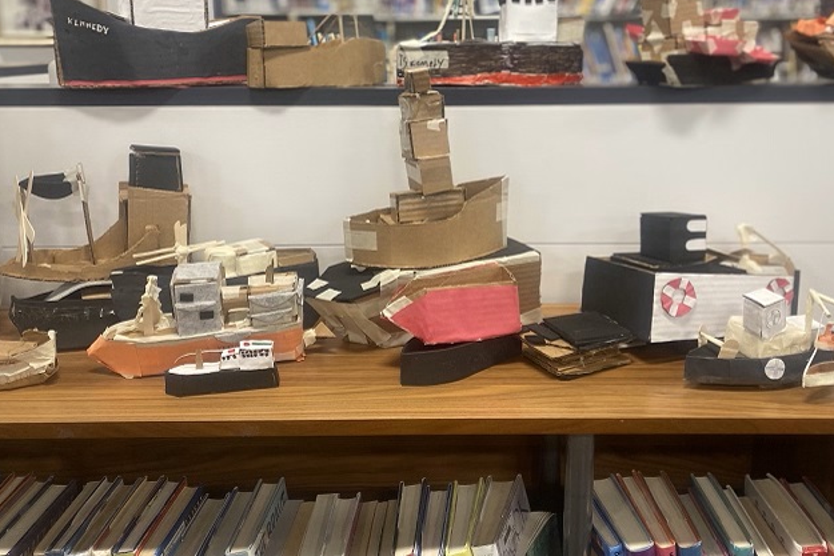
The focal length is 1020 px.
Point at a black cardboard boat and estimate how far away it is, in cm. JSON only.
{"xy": [143, 50], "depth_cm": 138.5}
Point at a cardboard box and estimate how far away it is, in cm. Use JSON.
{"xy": [669, 295], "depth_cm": 127.2}
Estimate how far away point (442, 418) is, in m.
1.13
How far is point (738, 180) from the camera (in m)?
1.47
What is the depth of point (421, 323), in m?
1.22
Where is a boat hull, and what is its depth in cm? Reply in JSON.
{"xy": [178, 347], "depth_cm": 122.6}
